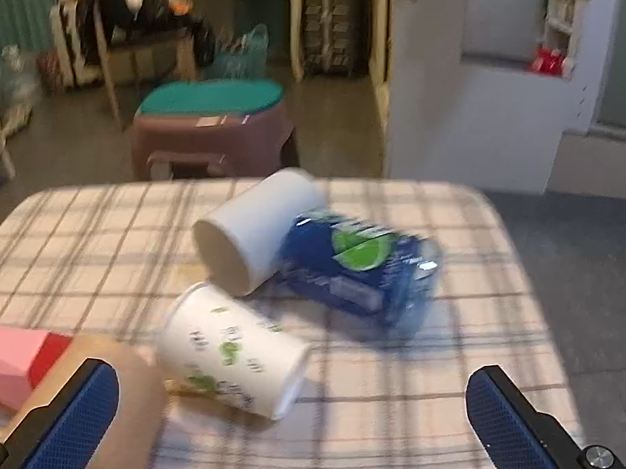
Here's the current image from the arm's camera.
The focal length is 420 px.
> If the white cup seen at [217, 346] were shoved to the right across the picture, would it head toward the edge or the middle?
the middle
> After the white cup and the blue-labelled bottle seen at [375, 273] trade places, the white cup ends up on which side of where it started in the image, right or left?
right
